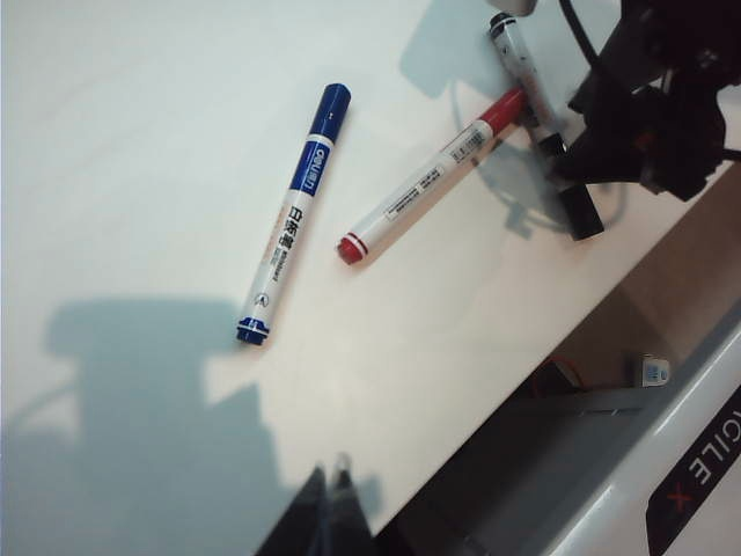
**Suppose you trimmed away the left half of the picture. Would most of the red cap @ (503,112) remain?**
Yes.

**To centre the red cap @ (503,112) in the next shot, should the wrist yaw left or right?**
Right.

